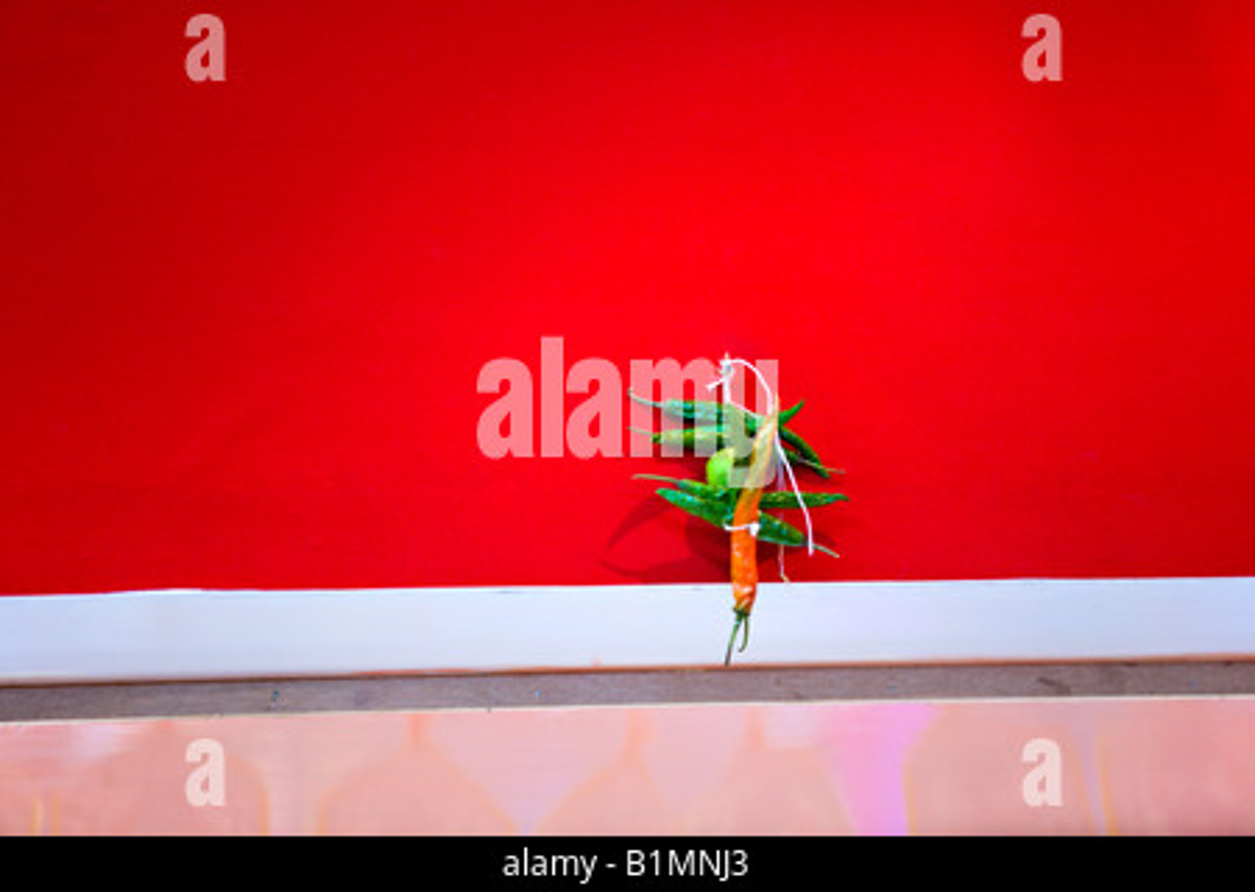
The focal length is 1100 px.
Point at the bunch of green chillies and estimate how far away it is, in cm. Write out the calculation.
Position in the image: (723, 464)
Edges: (628, 394), (835, 553)
Span in pixels = √((835 - 628)² + (553 - 394)²) = 261 px
True span ≈ 9.4 cm
Distance = focal length × true span / span in pixels = 1100 × 9.4 / 261 = 39.6 cm
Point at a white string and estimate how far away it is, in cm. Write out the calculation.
Position in the image: (779, 444)
Edges: (726, 355), (807, 553)
Span in pixels = √((807 - 726)² + (553 - 355)²) = 214 px
True span ≈ 7.8 cm
Distance = focal length × true span / span in pixels = 1100 × 7.8 / 214 = 40.1 cm
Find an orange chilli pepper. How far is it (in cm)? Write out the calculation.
Position in the image: (748, 531)
Edges: (726, 664), (773, 405)
Span in pixels = √((773 - 726)² + (664 - 405)²) = 263 px
True span ≈ 9.4 cm
Distance = focal length × true span / span in pixels = 1100 × 9.4 / 263 = 39.3 cm
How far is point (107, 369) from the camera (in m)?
0.401
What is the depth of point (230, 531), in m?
0.404
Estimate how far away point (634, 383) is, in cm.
40.9
